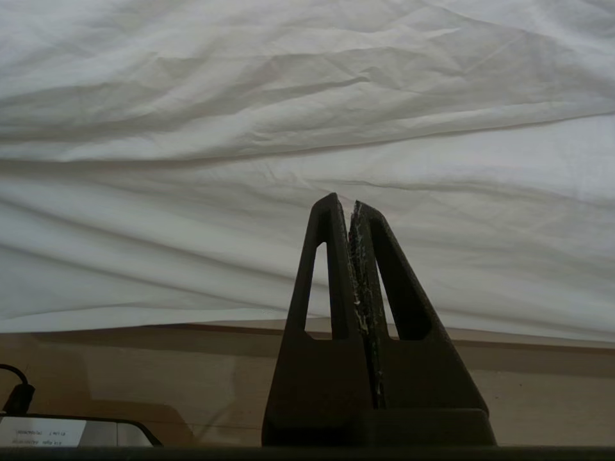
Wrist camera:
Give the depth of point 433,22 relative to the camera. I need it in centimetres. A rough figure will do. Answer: 28 centimetres
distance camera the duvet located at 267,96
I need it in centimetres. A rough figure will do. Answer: 31 centimetres
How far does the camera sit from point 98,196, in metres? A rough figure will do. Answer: 0.38 metres
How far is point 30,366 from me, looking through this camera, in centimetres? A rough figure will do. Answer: 80 centimetres
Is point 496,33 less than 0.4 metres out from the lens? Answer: Yes
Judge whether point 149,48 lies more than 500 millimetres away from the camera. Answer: No
